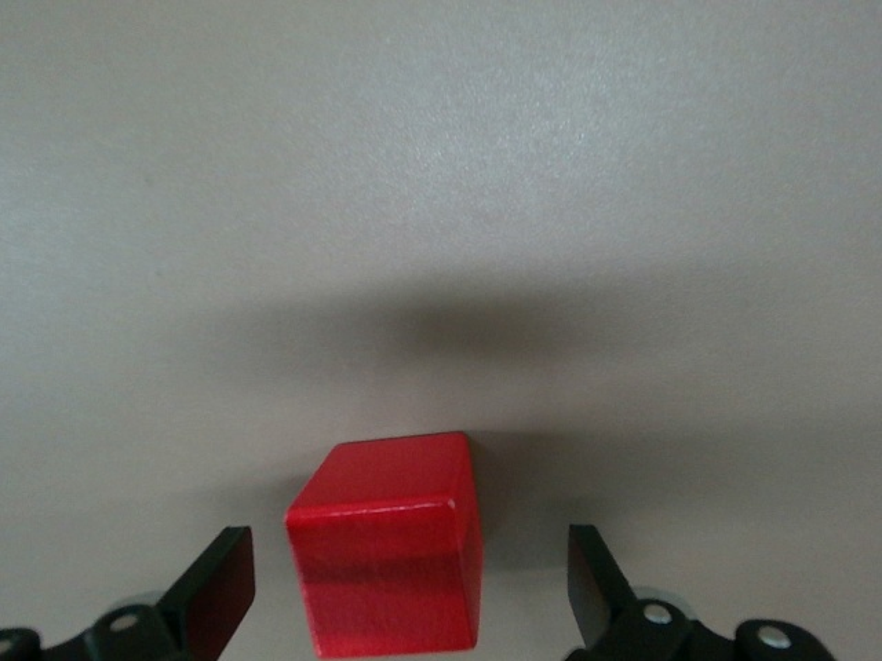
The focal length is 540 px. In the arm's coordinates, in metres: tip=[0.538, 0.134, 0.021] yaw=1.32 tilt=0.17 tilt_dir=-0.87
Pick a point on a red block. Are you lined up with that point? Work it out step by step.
Red block: pixel (383, 526)
Where the gripper would land: (411, 538)
Offset right in the image ≈ -0.003 m
Offset up in the image ≈ 0.018 m
Image right, in the arm's axes = (cos(yaw), sin(yaw)) = (cos(1.32), sin(1.32)) = (0.248, 0.969)
Image up, in the arm's axes = (-sin(yaw), cos(yaw)) = (-0.969, 0.248)
Move = offset right × image right + offset up × image up = -0.003 × (0.248, 0.969) + 0.018 × (-0.969, 0.248) = (-0.018, 0.002) m
Goal = tip + move = (0.538, 0.134) + (-0.018, 0.002) = (0.520, 0.136) m
Length of the move = √((-0.018)² + 0.002²) = 0.018 m
Lined up (within 0.02 m)? 0.018 < 0.02, so yes
